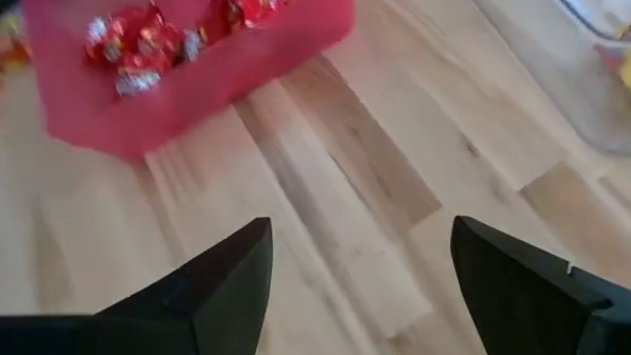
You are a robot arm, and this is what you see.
Looking through the camera, the point at x=192, y=45 is about 33.0 cm away.
In this image, the depth of the point at x=445, y=125 is roughly 28.2 cm.
Between the point at x=263, y=193 and the point at x=211, y=89, the distance is 9.2 cm.
Along the camera's viewing axis, the point at x=263, y=193 is 30.1 cm out.
